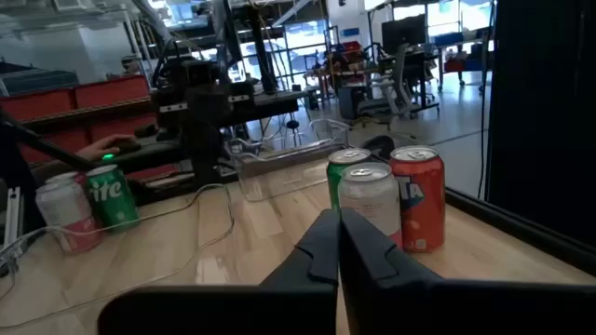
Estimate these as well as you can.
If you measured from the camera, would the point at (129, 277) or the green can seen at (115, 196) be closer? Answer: I'd say the point at (129, 277).
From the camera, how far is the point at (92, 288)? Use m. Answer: 0.425m or so.
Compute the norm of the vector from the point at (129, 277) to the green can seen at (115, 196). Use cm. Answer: That's roughly 19.5cm.
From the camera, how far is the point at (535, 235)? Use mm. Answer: 349mm from the camera.
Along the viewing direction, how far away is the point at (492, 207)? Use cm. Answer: Around 41.8cm.
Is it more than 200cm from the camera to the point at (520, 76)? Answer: nope
